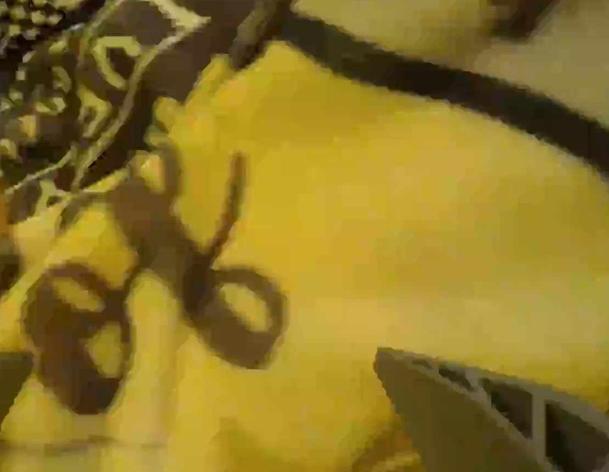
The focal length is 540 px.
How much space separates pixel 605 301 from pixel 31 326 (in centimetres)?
16.2

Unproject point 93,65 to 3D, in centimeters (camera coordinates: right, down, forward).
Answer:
(-11.2, -9.3, 27.1)

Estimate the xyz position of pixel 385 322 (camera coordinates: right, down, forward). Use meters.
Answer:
(0.023, 0.024, 0.153)

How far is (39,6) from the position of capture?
1.177 feet

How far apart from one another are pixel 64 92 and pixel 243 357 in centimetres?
24.1

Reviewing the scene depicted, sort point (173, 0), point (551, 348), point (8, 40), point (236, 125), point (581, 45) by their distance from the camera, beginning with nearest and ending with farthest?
1. point (551, 348)
2. point (581, 45)
3. point (236, 125)
4. point (173, 0)
5. point (8, 40)

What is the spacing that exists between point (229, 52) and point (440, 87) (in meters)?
0.129

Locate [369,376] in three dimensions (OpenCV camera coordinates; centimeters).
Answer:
(1.9, 3.9, 15.0)

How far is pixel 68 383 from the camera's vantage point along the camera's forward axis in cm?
15.8

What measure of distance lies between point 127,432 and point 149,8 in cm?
21.9

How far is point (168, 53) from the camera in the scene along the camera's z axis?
26.4 cm

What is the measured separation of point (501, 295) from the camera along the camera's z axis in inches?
5.73

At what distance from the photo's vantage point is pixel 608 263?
13.7cm

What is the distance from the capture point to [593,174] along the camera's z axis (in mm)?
141

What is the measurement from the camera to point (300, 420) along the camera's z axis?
150mm

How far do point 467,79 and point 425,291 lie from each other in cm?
6.5

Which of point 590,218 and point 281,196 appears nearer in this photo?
point 590,218

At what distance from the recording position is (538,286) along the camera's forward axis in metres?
0.142

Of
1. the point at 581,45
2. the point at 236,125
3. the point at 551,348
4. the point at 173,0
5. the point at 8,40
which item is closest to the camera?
the point at 551,348

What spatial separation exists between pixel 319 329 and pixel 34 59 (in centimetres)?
28.6

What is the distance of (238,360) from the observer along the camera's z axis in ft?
0.515

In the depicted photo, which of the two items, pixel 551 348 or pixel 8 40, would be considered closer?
pixel 551 348
